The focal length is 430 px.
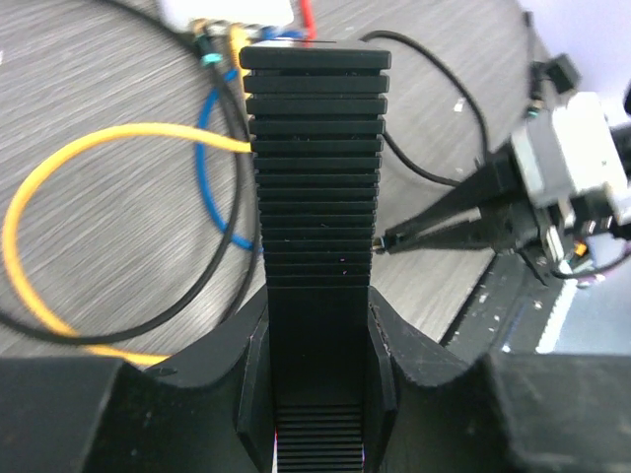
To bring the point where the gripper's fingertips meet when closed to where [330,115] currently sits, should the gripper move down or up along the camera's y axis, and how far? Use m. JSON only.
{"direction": "up", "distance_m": 0.042}

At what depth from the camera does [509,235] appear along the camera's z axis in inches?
10.11

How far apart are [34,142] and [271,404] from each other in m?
0.24

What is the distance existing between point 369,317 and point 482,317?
38.1 cm

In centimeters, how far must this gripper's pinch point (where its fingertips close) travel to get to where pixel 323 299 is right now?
5.0

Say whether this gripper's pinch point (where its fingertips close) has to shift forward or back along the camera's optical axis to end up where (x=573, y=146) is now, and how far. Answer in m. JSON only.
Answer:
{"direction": "forward", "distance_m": 0.042}

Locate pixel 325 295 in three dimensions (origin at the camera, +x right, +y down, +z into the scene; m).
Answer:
(0.002, 0.014, 0.099)

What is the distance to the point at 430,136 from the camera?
0.47 m

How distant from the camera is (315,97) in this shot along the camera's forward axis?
0.264 feet

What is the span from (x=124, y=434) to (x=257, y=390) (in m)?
0.05

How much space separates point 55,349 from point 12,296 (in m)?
0.04

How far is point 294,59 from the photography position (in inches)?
3.05

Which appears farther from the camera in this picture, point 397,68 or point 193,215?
point 397,68

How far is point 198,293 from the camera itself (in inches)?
10.86

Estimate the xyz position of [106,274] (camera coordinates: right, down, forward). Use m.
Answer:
(-0.131, 0.024, 0.270)

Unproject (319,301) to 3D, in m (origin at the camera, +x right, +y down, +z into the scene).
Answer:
(0.001, 0.015, 0.099)

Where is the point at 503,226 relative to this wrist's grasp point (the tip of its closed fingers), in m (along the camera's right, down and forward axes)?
(0.116, -0.025, 0.111)

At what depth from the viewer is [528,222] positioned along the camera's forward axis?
24.9 cm

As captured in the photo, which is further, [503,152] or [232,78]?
[232,78]

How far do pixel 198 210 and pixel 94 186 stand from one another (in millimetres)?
69

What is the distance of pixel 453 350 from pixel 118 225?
1.042 ft

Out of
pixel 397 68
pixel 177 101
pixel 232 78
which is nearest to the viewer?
pixel 177 101

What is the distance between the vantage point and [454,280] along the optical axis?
1.429ft

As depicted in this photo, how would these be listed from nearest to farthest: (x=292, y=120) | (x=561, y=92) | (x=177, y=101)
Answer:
(x=292, y=120)
(x=177, y=101)
(x=561, y=92)

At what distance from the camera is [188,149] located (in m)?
0.32

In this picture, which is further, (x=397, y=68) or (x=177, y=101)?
(x=397, y=68)

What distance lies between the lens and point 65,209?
266 millimetres
